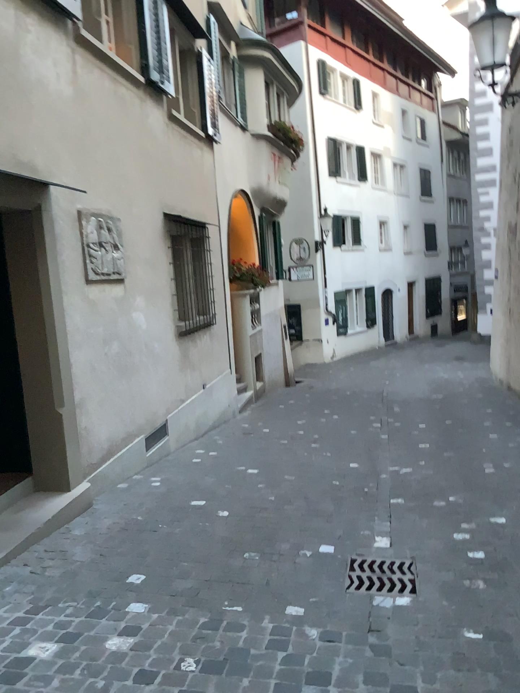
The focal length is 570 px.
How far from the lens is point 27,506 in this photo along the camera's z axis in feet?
13.6

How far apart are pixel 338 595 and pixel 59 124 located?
3.91 m

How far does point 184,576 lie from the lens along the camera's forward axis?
314 cm

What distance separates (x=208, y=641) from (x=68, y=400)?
2.47 m

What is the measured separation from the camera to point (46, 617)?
2699 mm

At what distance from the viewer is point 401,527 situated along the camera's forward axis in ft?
12.7

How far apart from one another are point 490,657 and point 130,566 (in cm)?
196

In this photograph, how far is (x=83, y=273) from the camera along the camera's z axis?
4.77 m

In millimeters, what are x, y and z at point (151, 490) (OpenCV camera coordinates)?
(-910, 1283, 4863)

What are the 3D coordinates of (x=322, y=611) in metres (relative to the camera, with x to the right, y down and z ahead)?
(0.30, 1.30, 2.72)

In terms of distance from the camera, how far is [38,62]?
14.0ft

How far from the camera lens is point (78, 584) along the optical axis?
3.06m

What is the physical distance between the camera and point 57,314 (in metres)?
4.31

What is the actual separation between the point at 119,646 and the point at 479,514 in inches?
103

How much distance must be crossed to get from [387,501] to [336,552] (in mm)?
1056

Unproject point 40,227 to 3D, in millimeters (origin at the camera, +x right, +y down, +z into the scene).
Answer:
(-1592, -814, 4180)

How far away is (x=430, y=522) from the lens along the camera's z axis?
3.92 metres
